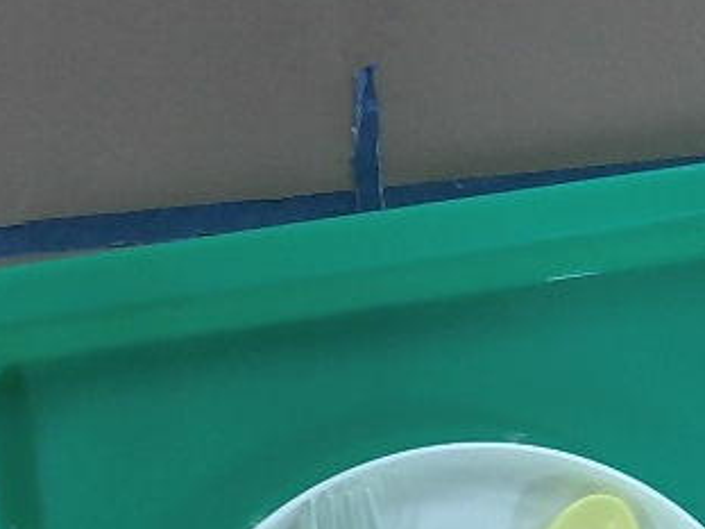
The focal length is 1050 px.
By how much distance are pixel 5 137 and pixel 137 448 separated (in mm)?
95

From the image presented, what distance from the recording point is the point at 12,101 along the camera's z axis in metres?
0.308

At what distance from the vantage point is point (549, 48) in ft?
1.022

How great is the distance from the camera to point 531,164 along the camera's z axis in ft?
1.014

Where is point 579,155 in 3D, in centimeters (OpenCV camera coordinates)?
(6.7, -3.2, 31.0)

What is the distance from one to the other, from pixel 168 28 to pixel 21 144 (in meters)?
0.053

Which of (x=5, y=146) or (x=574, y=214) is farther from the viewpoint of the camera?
(x=5, y=146)

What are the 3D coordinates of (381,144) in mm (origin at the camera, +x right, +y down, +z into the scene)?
(9, -35, 309)

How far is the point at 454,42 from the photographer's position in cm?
31.1

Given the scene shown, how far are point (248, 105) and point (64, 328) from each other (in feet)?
0.267

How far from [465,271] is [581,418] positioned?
0.188ft

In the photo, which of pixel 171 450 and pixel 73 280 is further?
pixel 171 450

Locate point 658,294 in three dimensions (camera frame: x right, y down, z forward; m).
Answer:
(0.090, 0.009, 0.306)

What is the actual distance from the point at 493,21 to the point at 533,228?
7.1 centimetres

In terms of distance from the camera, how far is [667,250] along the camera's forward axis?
0.302m

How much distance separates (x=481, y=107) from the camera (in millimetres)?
310

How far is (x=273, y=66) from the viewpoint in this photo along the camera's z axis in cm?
31.0

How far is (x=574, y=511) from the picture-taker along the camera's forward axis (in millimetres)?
291

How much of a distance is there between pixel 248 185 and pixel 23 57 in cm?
7.2

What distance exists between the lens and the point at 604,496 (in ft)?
0.946
